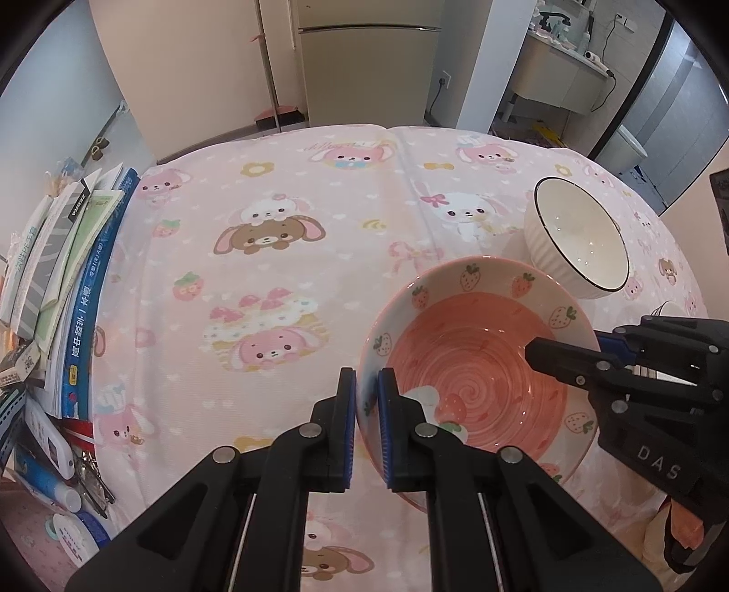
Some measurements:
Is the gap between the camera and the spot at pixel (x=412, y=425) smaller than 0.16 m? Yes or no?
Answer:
Yes
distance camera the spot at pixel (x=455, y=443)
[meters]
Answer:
Around 0.070 m.
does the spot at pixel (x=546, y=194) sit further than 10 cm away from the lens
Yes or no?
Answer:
Yes
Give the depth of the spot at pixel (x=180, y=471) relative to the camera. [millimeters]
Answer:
Estimated at 148 mm.
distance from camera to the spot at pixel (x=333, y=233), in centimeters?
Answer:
Approximately 22.7 cm.
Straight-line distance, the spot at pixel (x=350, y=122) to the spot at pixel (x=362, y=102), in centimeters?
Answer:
It comes to 11.2 cm.
